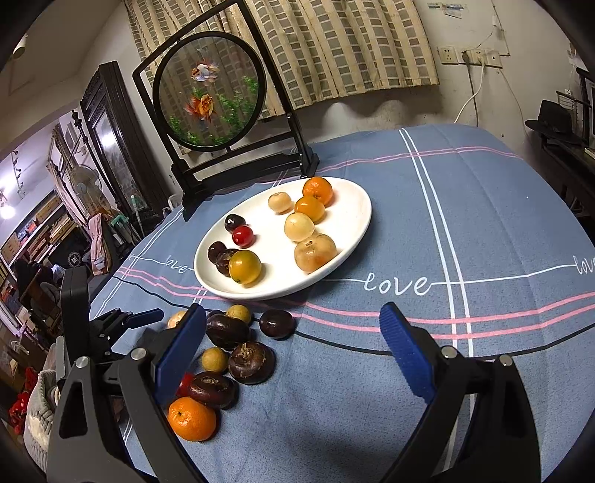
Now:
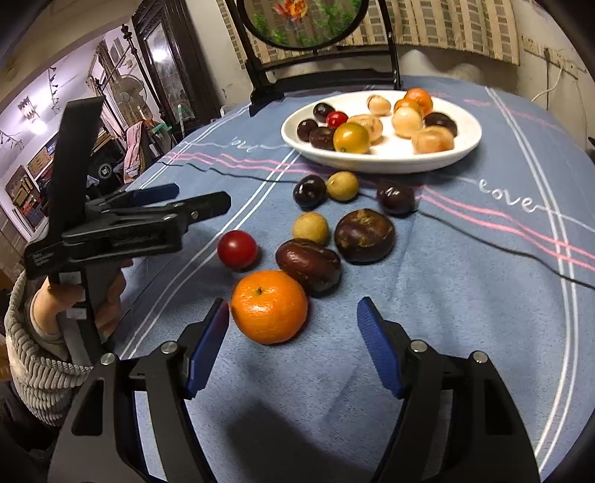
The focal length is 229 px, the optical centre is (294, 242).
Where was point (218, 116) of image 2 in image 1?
[170, 203]
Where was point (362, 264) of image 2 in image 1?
[252, 384]
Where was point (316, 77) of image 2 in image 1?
[237, 172]
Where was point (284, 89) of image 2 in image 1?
[211, 188]
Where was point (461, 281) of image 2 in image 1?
[327, 393]
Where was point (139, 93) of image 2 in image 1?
[94, 183]
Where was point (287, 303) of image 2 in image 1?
[196, 421]
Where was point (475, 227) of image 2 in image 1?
[351, 336]
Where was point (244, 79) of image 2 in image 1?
hidden
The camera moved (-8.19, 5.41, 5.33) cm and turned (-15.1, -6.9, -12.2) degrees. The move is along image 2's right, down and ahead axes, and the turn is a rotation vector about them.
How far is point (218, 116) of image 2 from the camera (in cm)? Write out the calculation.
In image 1: (170, 203)
Lens distortion: too large to triangulate
Depth ≈ 143.1 cm
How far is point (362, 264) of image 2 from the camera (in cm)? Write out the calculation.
In image 1: (252, 384)
Lens distortion: too large to triangulate
Depth ≈ 14.8 cm
